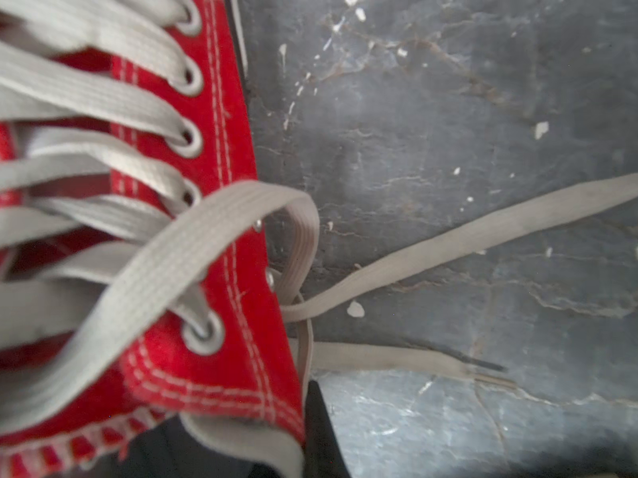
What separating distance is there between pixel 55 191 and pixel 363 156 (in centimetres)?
9.8

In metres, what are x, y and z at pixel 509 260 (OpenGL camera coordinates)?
(0.078, -0.008, -0.116)

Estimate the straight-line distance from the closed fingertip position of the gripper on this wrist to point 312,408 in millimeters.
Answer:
19

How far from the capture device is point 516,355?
4.77 inches

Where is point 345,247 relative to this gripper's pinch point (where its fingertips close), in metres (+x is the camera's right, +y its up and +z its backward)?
(0.016, 0.047, -0.023)

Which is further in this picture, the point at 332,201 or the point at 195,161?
the point at 332,201

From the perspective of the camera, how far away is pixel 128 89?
0.06 meters

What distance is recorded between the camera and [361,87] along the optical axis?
10.9cm

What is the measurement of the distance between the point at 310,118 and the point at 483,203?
78 mm

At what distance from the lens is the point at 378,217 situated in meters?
0.12

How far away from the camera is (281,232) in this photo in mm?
119

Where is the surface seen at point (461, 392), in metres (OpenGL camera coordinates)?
(0.064, -0.065, -0.125)

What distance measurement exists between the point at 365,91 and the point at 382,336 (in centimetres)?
9.8

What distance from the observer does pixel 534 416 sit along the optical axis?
0.408ft

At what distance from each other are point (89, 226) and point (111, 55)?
4.1 centimetres

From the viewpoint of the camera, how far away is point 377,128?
0.364 ft

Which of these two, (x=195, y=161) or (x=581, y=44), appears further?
(x=581, y=44)

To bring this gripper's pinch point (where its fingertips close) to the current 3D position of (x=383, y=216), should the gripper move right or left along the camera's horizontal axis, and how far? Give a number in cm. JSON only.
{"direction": "right", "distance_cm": 3.2}

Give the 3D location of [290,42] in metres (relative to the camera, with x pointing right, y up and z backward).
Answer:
(-0.012, 0.074, -0.108)

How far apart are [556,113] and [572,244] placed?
0.05 m

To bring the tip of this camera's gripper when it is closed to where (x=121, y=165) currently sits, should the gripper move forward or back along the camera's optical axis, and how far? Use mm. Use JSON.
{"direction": "back", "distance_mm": 35}

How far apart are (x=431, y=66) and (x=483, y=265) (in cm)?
7.7

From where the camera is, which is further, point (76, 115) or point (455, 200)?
point (455, 200)

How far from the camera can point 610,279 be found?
0.12 metres

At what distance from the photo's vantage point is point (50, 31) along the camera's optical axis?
2.28 inches
